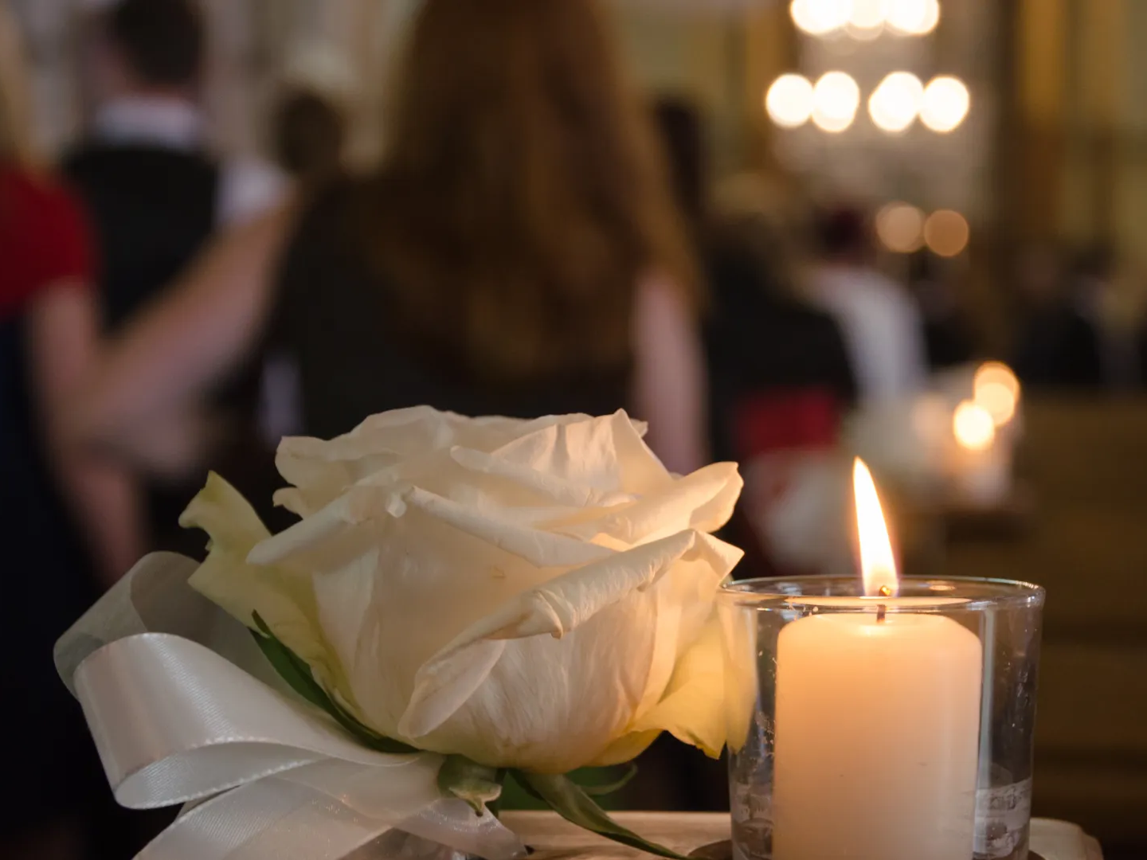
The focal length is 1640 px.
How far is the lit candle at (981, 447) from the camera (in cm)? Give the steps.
Edges: (972, 399), (974, 508)
Actual size ≈ 19.7 cm
Size in the image = sqrt((974 - 972)^2 + (508 - 399)^2) = 109 px
Depth = focal length * actual size / size in the image = 1640 * 19.7 / 109 = 296.4 cm
